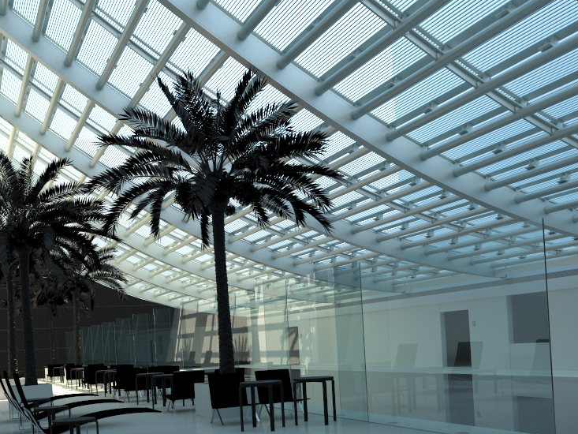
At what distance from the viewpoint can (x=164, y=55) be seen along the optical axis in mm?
16285

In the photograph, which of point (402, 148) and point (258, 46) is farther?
point (402, 148)

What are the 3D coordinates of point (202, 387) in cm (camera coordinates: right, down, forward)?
(-172, 333, 1323)

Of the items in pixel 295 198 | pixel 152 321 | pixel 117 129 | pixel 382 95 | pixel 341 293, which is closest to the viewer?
pixel 341 293

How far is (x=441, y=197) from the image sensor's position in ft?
59.4

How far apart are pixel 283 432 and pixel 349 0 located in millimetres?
7193

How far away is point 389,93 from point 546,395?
308 inches

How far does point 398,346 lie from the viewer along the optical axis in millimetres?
10303

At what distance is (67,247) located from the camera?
1907cm

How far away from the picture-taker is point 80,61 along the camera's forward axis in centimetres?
1932

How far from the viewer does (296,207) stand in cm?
1323

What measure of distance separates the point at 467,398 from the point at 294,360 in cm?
515

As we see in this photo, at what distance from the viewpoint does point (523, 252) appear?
322 inches

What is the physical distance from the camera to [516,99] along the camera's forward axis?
13589 millimetres

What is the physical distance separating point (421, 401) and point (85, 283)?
22841mm

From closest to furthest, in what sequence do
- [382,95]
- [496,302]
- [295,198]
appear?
1. [496,302]
2. [295,198]
3. [382,95]

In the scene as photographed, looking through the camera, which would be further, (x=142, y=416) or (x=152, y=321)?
(x=152, y=321)

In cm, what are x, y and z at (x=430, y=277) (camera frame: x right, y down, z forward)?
(199, 85, 972)

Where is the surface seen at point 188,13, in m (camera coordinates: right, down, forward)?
(-1.94, -3.84, 14.07)

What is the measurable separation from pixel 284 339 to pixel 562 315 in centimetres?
1261

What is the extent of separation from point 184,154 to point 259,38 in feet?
19.6

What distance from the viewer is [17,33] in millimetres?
18639

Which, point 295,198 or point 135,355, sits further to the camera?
point 135,355
